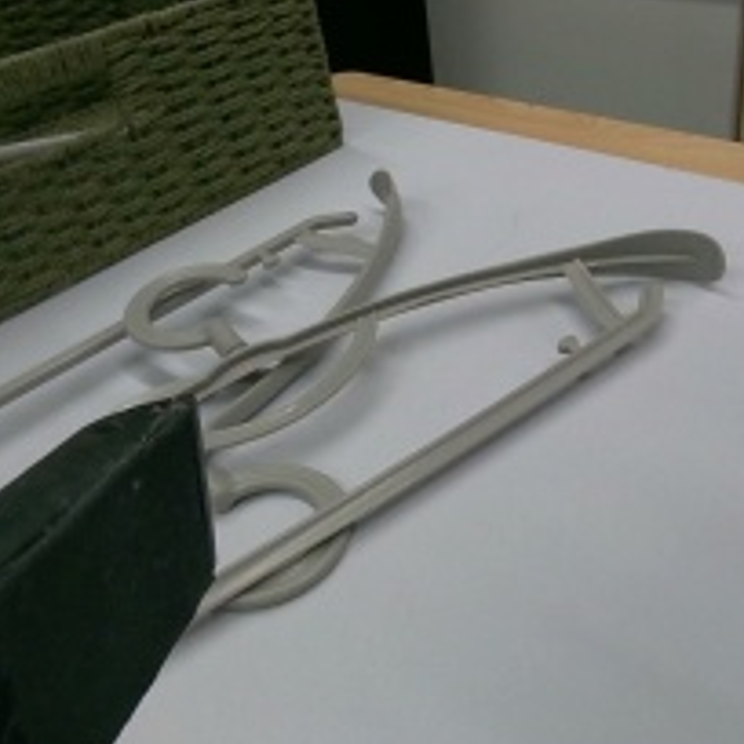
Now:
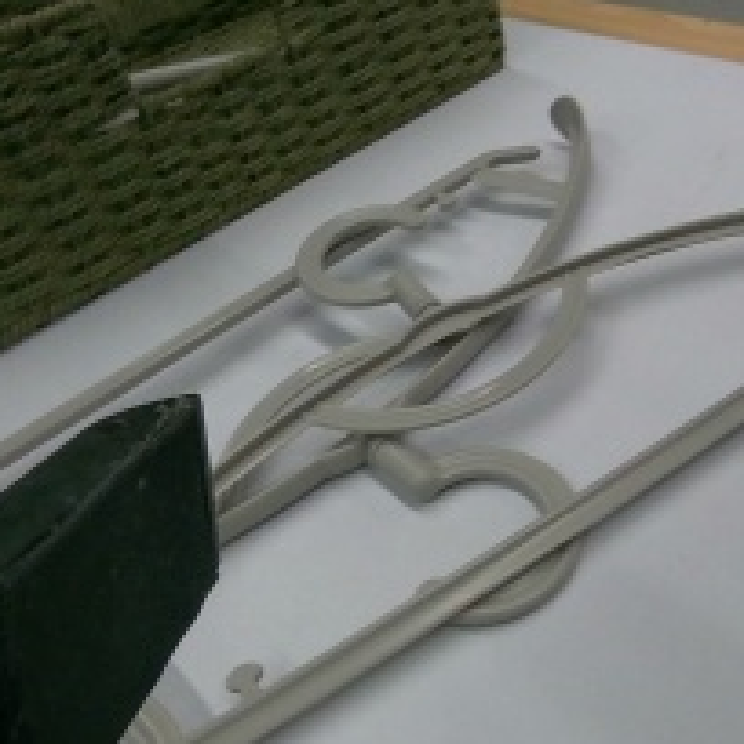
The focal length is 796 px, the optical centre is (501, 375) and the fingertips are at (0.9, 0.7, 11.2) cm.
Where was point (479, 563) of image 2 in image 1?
[254, 555]
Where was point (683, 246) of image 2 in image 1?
[463, 293]
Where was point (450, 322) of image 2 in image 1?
[254, 361]
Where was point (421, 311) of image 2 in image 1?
[229, 352]
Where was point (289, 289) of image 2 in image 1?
[120, 339]
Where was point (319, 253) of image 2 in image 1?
[145, 306]
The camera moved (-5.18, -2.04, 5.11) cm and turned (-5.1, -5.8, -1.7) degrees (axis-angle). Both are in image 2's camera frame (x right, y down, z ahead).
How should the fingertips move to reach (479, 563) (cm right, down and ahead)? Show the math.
Match in image 1: (254, 555)
Lens distortion: small
Without the rotation = (254, 555) rotated by (5.1, 5.8, 1.7) degrees = (339, 472)
Shift in x = 339 - 479 = -140 px
Pixels from centre = 339 - 501 = -162 px
Depth = (focal length · move right - pixels from centre · move ahead) / shift = (796 · (-5.18) - (-162) · 5.11) / (-140) = (-4123.28 - (-827.82)) / (-140) = -3295.46 / (-140) = 23.5 cm
Right of the camera = (x - centre x) · depth / focal length = (479 - 501) · 23.5 / 796 = -0.6 cm
Down from the camera = (y - centre y) · depth / focal length = (563 - 375) · 23.5 / 796 = 5.6 cm
From the fingertips = (right, down, depth) - fingertips = (-0.6, 5.6, 23.5) - (0.9, 0.7, 11.2) = (-1.5, 4.9, 12.3) cm
Between the fingers? no
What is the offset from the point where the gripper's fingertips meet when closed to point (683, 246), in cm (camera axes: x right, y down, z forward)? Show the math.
Match in image 1: (463, 293)
Lens distortion: small
Without the rotation = (463, 293) rotated by (5.1, 5.8, 1.7) degrees = (547, 221)
Shift in x = 547 - 683 = -136 px
Pixels from centre = 547 - 501 = 46 px
Depth = (focal length · move right - pixels from centre · move ahead) / shift = (796 · (-5.18) - 46 · 5.11) / (-136) = (-4123.28 - 235.06) / (-136) = -4358.34 / (-136) = 32.0 cm
Right of the camera = (x - centre x) · depth / focal length = (683 - 501) · 32.0 / 796 = 7.3 cm
Down from the camera = (y - centre y) · depth / focal length = (246 - 375) · 32.0 / 796 = -5.2 cm
From the fingertips = (right, down, depth) - fingertips = (7.3, -5.2, 32.0) - (0.9, 0.7, 11.2) = (6.4, -5.9, 20.8) cm
Between the fingers? no
